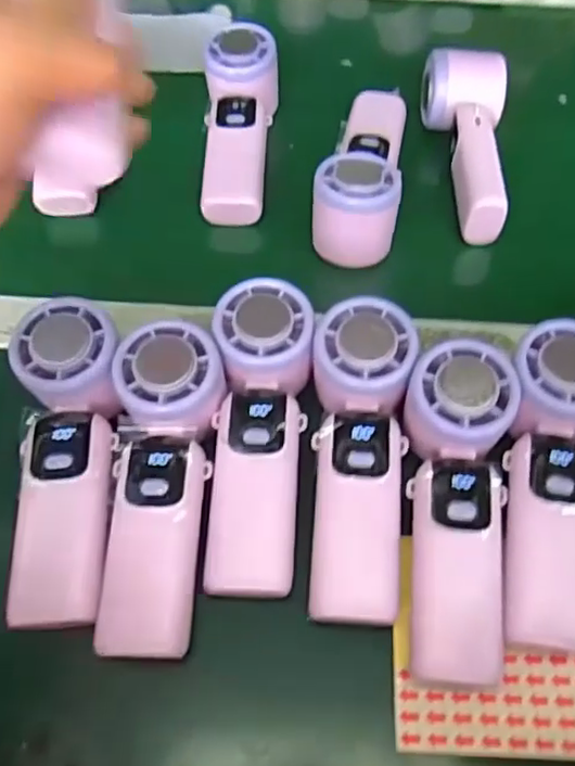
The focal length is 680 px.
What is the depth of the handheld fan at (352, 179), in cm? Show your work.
Endpoints: (366, 90), (355, 268)
Real size ~ 12.6 cm
Size in the image = sqrt((366 - 355)**2 + (268 - 90)**2) = 178 px
Depth = focal length * real size / size in the image = 680 * 12.6 / 178 = 48.1 cm
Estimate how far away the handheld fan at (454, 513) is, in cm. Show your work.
Endpoints: (465, 339), (444, 685)
Real size ~ 17.4 cm
Size in the image = sqrt((465 - 444)**2 + (685 - 339)**2) = 347 px
Depth = focal length * real size / size in the image = 680 * 17.4 / 347 = 34.1 cm
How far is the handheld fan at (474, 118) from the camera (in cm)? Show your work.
Endpoints: (467, 49), (466, 243)
Real size ~ 14.1 cm
Size in the image = sqrt((467 - 466)**2 + (243 - 49)**2) = 194 px
Depth = focal length * real size / size in the image = 680 * 14.1 / 194 = 49.4 cm
